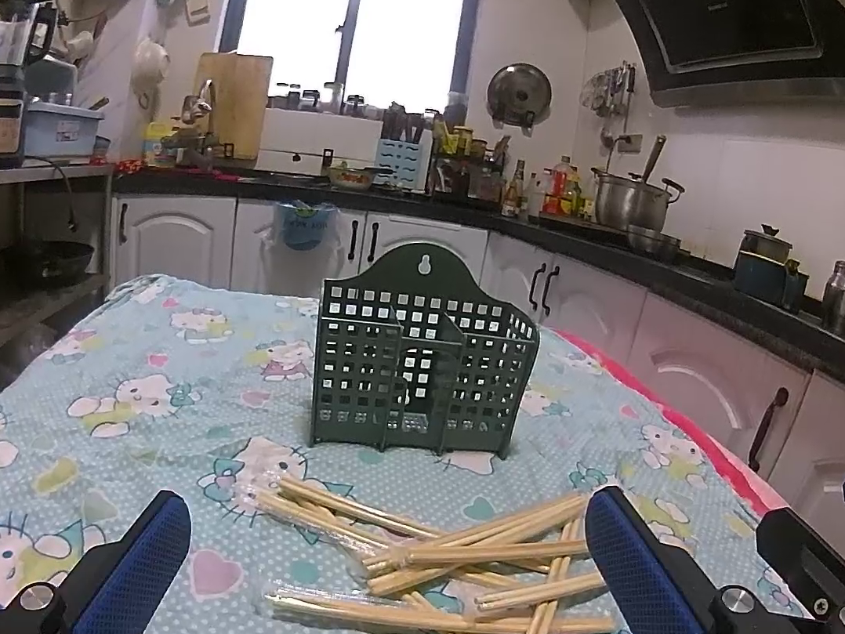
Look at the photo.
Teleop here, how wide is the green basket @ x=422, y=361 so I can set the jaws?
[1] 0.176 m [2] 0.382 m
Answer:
[1] 0.176 m
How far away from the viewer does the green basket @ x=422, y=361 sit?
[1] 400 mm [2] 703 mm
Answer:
[1] 400 mm
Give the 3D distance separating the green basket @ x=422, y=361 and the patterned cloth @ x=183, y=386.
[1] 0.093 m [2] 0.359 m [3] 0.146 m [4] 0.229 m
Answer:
[4] 0.229 m
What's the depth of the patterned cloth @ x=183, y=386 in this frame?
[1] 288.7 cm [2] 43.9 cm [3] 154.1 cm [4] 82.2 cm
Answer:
[2] 43.9 cm
